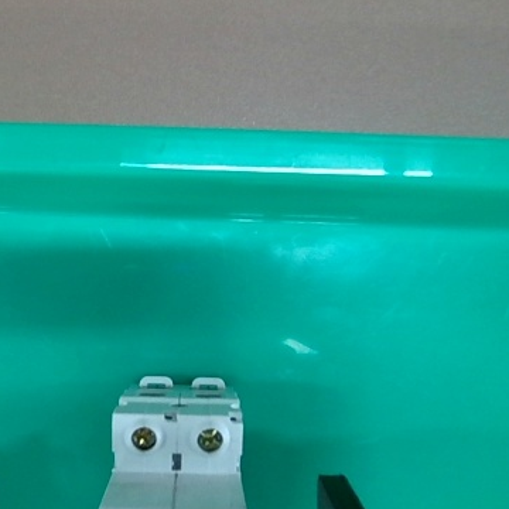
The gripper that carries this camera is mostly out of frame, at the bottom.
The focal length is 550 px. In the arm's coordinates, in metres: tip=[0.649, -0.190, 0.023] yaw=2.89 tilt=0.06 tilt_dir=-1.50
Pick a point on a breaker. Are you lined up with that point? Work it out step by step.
Breaker: pixel (176, 498)
Spot straight below the gripper: (156, 486)
Offset right in the image ~ 0.007 m
Offset up in the image ~ 0.008 m (measured in the arm's xy plane; from this camera angle, the point appears below the landing spot)
Image right, in the arm's axes = (cos(yaw), sin(yaw)) = (cos(2.89), sin(2.89)) = (-0.969, 0.249)
Image up, in the arm's axes = (-sin(yaw), cos(yaw)) = (-0.249, -0.969)
Move = offset right * image right + offset up * image up = 0.007 * (-0.969, 0.249) + 0.008 * (-0.249, -0.969) = (-0.009, -0.006) m
Goal = tip + move = (0.649, -0.190) + (-0.009, -0.006) = (0.640, -0.196) m
Distance to move = sqrt((-0.009)**2 + (-0.006)**2) = 0.011 m
Lined up (within 0.02 m)? 0.011 < 0.02, so yes
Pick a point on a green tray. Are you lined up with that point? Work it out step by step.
Green tray: pixel (444, 314)
Spot straight below the gripper: (156, 486)
Offset right in the image ~ 0.097 m
Offset up in the image ~ 0.048 m
Image right, in the arm's axes = (cos(yaw), sin(yaw)) = (cos(2.89), sin(2.89)) = (-0.969, 0.249)
Image up, in the arm's axes = (-sin(yaw), cos(yaw)) = (-0.249, -0.969)
Move = offset right * image right + offset up * image up = 0.097 * (-0.969, 0.249) + 0.048 * (-0.249, -0.969) = (-0.106, -0.022) m
Goal = tip + move = (0.649, -0.190) + (-0.106, -0.022) = (0.543, -0.212) m
Distance to move = sqrt((-0.106)**2 + (-0.022)**2) = 0.108 m
Lined up (within 0.02 m)? 0.108 >= 0.02, so no
